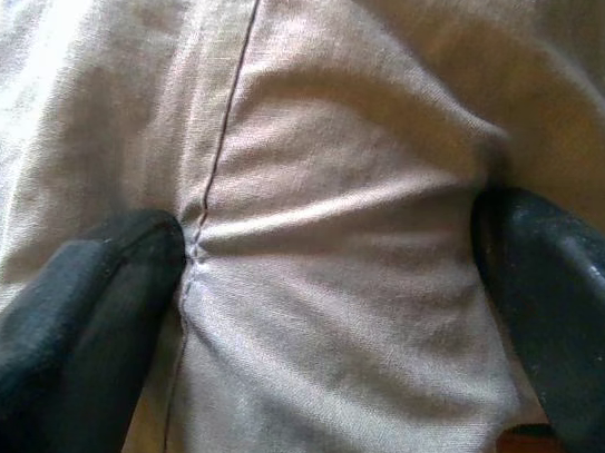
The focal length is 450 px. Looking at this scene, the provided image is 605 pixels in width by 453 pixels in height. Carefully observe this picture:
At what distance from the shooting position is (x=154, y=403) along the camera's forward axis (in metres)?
0.089

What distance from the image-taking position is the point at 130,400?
0.251ft

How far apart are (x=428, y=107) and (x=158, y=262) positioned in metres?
0.057

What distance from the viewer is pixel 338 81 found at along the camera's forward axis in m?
0.082

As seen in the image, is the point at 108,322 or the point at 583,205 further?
the point at 583,205

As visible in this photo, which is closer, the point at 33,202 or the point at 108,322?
the point at 108,322

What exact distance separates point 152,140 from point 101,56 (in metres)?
0.019

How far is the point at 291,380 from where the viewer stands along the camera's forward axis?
0.264 ft

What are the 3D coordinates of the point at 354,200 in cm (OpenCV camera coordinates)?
(1.0, -0.5, 8.3)

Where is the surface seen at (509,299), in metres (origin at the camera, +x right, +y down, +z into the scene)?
(0.039, 0.014, 0.084)

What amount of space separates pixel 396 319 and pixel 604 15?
0.071 metres

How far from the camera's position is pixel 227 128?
0.288 ft

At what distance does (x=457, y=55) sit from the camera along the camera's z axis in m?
0.080

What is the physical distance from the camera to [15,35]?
0.356ft

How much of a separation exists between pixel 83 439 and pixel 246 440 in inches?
1.12

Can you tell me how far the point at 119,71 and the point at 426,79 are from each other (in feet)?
0.201

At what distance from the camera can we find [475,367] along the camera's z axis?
0.082m

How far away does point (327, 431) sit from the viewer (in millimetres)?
77

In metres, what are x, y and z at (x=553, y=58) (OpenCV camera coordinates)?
(0.045, -0.030, 0.078)

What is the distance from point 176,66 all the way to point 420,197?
0.056 metres
